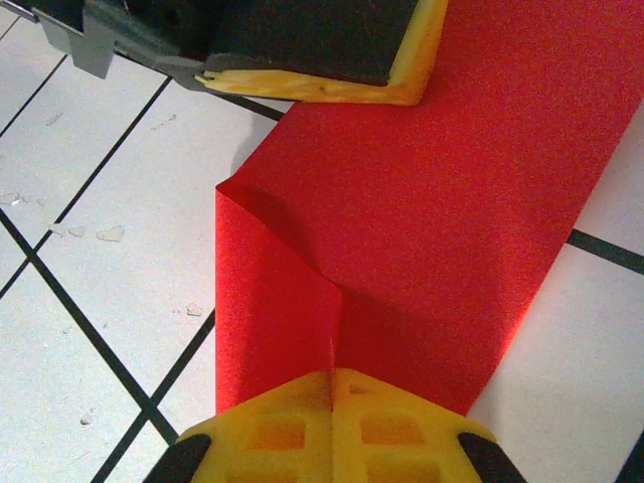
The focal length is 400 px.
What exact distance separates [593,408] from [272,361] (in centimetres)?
7.2

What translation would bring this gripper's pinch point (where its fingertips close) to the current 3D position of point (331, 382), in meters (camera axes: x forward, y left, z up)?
(-0.012, 0.000, 0.006)

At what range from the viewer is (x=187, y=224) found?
139 mm

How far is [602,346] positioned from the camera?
0.265ft

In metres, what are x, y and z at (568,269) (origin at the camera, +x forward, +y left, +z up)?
(0.089, -0.055, -0.005)

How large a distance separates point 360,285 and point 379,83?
4.9cm

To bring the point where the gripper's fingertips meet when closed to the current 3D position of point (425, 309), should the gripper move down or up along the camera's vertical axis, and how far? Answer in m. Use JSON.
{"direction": "up", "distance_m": 0.019}

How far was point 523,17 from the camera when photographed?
10.9 centimetres

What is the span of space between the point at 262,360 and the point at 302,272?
26mm

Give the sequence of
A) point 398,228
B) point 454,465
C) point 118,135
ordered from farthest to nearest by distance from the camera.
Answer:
1. point 118,135
2. point 398,228
3. point 454,465

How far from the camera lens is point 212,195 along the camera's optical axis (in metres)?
0.140

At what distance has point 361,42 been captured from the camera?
78mm

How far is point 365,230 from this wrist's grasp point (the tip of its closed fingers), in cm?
4.2

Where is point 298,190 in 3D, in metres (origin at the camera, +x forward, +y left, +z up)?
(0.121, 0.007, 0.017)

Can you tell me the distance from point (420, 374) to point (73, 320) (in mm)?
125

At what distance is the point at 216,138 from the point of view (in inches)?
5.94

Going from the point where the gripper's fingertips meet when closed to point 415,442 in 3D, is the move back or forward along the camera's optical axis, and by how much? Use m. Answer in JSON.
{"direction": "back", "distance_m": 0.024}

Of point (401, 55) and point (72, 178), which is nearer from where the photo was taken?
point (401, 55)

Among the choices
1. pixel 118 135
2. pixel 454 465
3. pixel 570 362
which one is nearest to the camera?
pixel 454 465

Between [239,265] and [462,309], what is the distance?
0.064 metres

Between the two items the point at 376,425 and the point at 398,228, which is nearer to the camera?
the point at 376,425

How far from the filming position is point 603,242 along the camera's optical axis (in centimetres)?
8.8

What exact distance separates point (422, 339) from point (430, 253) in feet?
0.070

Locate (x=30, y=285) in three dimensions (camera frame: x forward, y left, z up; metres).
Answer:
(0.161, 0.119, -0.016)

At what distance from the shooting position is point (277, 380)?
0.102 m

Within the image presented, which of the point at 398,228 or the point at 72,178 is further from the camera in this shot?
the point at 72,178

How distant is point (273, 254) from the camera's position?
116mm
